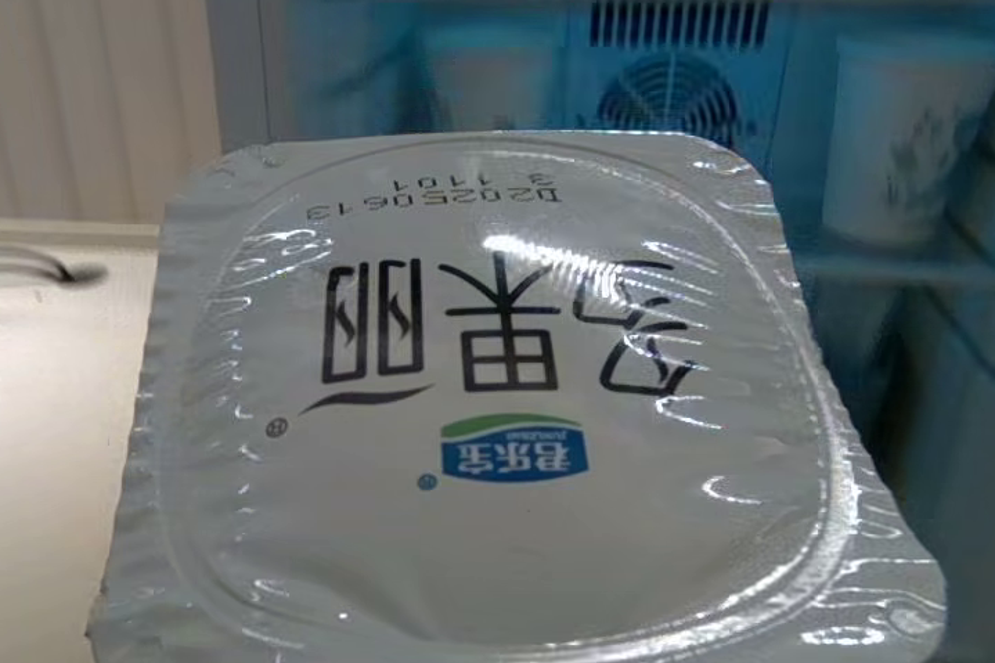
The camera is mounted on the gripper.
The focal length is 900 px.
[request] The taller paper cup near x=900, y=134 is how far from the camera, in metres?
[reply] The taller paper cup near x=900, y=134 sits about 0.410 metres away.
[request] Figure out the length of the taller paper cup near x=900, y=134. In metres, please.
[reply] Estimated 0.097 metres.
